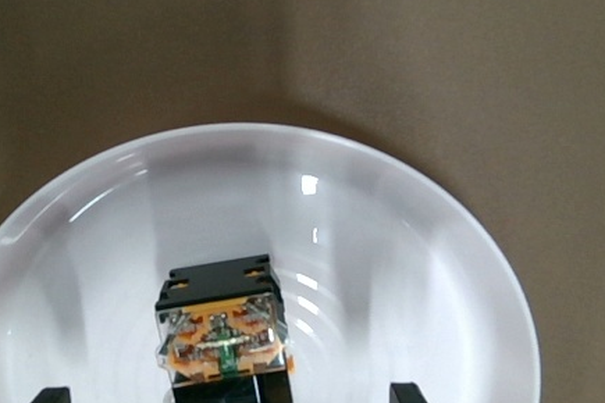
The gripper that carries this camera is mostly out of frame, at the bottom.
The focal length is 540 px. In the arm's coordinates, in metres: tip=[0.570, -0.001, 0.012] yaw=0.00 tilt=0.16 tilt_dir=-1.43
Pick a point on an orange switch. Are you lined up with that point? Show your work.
Orange switch: pixel (224, 342)
Where the gripper would land: (230, 393)
Gap right in the image ≈ -0.001 m
Gap up in the image ≈ 0.024 m
Image right, in the arm's axes = (cos(yaw), sin(yaw)) = (cos(0.00), sin(0.00)) = (1.000, 0.000)
Image up, in the arm's axes = (-sin(yaw), cos(yaw)) = (0.000, 1.000)
Move = gap right × image right + gap up × image up = -0.001 × (1.000, 0.000) + 0.024 × (0.000, 1.000) = (-0.001, 0.024) m
New position = tip + move = (0.570, -0.001) + (-0.001, 0.024) = (0.569, 0.023) m
Length of the move = √((-0.001)² + 0.024²) = 0.024 m
Lined up (within 0.02 m)? 0.024 ≥ 0.02, so no
